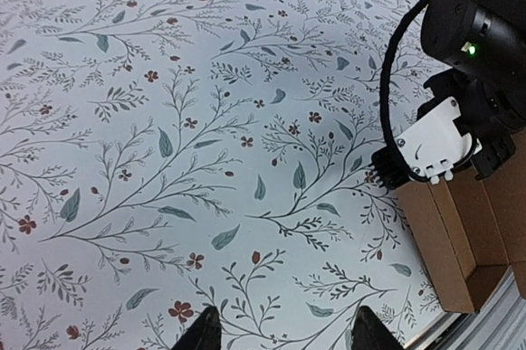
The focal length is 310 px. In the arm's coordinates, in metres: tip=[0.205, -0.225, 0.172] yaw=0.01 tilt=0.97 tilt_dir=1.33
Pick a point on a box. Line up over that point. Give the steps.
Box: pixel (516, 218)
Spot straight below the gripper: (220, 316)
Gap right in the picture ~ 0.296 m
Gap up in the picture ~ 0.079 m
Picture right, in the arm's axes = (cos(yaw), sin(yaw)) = (cos(0.01), sin(0.01)) = (1.000, 0.010)
Picture up, in the arm's axes = (-sin(yaw), cos(yaw)) = (-0.010, 1.000)
Move = gap right * picture right + gap up * picture up = 0.296 * (1.000, 0.010) + 0.079 * (-0.010, 1.000) = (0.295, 0.082) m
Goal = tip + move = (0.205, -0.225) + (0.295, 0.082) = (0.500, -0.143) m
Distance to move = sqrt(0.295**2 + 0.082**2) = 0.306 m
Lined up before the move (within 0.02 m)? 0.306 >= 0.02, so no
